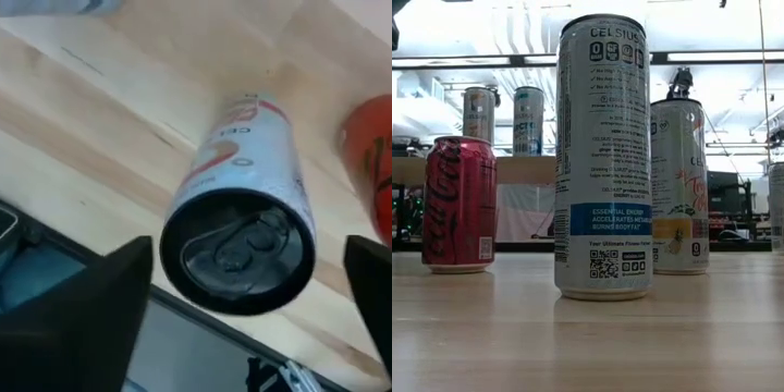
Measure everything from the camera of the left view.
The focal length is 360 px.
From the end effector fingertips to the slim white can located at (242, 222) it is 0.5 in.
